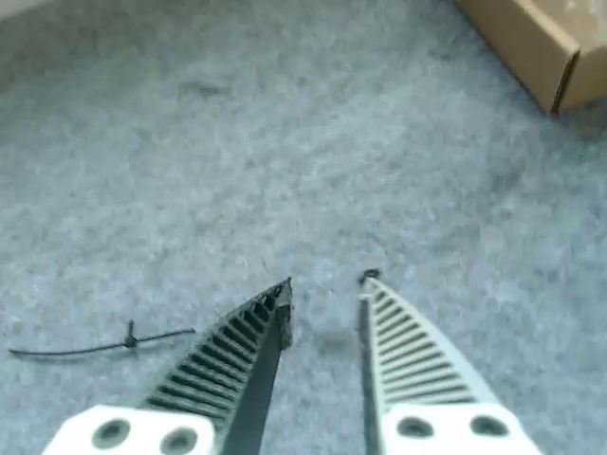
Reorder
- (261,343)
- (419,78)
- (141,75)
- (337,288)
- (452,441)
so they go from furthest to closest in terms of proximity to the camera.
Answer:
(141,75) → (419,78) → (337,288) → (261,343) → (452,441)

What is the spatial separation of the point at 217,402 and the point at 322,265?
125 millimetres

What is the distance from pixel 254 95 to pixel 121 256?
0.126 meters

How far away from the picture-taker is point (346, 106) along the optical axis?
248 millimetres

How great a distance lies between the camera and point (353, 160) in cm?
23.0

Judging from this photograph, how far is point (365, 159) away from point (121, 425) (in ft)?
0.593

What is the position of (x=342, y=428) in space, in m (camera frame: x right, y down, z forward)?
(0.016, 0.081, 0.173)

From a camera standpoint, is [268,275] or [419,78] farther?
[419,78]

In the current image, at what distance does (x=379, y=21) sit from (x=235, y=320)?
0.769ft

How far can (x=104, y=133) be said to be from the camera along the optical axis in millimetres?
292

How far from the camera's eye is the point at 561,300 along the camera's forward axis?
0.570 feet

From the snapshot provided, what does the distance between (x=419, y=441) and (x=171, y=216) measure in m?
0.203

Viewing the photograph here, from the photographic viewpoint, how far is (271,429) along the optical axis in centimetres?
18.0

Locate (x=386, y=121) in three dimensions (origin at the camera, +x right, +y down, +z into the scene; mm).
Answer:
(46, -58, 236)

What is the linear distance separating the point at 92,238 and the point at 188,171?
68 millimetres

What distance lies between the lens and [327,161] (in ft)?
0.769

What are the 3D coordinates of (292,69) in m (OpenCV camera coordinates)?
(-0.007, -0.100, 0.273)

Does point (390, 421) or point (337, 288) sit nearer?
point (390, 421)

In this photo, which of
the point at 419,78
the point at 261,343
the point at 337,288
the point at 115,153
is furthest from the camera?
the point at 115,153

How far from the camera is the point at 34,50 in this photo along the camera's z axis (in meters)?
0.362

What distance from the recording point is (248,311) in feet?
0.374

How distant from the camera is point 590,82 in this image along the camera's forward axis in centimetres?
19.4

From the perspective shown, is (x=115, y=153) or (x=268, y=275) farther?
(x=115, y=153)
